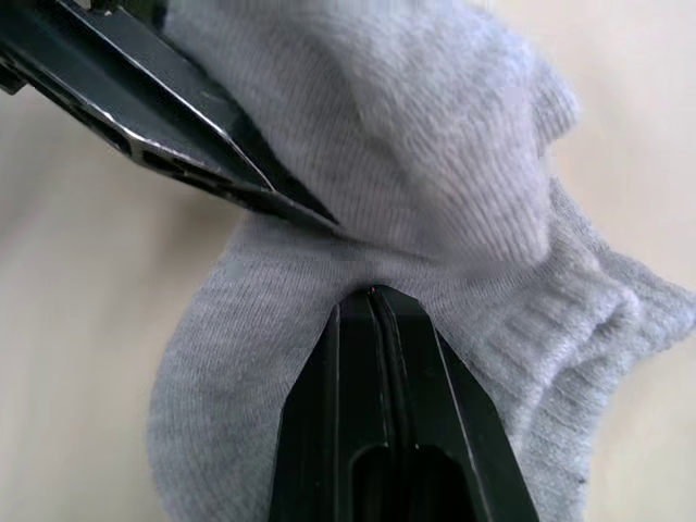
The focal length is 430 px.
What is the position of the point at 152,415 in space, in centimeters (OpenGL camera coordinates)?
(-3.6, -3.1, -8.0)

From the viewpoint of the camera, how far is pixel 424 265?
0.299 feet

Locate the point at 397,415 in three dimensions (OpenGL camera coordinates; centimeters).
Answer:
(0.8, -2.3, -6.0)

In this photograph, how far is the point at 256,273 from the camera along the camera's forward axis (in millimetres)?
89

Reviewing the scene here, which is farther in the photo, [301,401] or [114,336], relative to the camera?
[114,336]

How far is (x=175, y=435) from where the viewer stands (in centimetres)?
7.4

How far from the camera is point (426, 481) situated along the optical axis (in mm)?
56

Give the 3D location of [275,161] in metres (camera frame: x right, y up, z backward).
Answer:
(-0.013, 0.018, -0.082)

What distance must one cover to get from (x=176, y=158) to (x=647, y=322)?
9.3cm

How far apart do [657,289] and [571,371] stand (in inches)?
0.99

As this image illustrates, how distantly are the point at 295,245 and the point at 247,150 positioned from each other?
2.4 centimetres

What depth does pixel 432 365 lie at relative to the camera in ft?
0.215

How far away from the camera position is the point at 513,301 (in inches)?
3.29

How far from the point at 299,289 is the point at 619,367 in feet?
0.208

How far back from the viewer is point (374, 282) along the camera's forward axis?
0.297 feet

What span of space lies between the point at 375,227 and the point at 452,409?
37 millimetres

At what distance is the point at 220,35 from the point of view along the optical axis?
0.234 ft

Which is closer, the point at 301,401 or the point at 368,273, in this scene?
the point at 301,401

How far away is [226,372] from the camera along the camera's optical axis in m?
0.082

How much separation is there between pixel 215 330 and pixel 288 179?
0.033 meters
